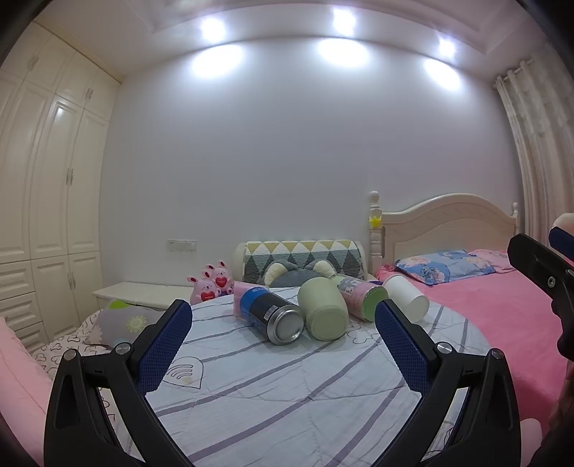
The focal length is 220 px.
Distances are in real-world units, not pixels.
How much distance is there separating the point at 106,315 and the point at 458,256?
2.18m

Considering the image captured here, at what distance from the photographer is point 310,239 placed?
4.467 feet

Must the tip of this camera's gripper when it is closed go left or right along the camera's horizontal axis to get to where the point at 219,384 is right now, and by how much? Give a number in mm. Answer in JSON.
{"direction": "left", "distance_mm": 65}

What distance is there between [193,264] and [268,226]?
584mm

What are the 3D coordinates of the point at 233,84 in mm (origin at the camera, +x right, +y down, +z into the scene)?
(-363, -1142, 1360)

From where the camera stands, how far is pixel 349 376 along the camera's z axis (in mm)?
201

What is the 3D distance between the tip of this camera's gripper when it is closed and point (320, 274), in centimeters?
96.0

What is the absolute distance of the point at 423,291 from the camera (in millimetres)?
827

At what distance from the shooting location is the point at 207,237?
140.5 centimetres

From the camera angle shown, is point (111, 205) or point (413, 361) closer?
point (413, 361)

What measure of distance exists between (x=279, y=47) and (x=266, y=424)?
2.08 m

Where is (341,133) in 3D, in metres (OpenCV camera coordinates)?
(0.394, -0.677, 1.321)

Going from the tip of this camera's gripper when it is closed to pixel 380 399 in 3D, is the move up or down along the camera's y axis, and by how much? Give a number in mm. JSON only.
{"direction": "down", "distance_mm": 121}

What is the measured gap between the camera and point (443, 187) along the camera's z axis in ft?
4.22

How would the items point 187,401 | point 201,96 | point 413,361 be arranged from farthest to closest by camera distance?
1. point 201,96
2. point 187,401
3. point 413,361

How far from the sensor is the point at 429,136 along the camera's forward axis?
1277 millimetres

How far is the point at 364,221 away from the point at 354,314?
1085mm

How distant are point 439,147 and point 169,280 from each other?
226.1cm

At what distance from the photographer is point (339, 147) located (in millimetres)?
1325

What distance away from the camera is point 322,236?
1.36m

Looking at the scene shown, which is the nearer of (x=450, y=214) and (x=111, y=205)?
(x=450, y=214)

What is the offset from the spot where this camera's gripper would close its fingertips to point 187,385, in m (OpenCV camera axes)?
(-0.099, 0.122, 0.048)

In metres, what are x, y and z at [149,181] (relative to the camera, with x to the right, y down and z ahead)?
(-1.000, -0.408, 1.420)

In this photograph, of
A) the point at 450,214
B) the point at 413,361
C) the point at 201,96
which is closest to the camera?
the point at 413,361

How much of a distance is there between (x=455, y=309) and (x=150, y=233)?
1.83 metres

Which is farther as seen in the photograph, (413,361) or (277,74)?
(277,74)

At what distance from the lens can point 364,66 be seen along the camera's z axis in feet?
4.23
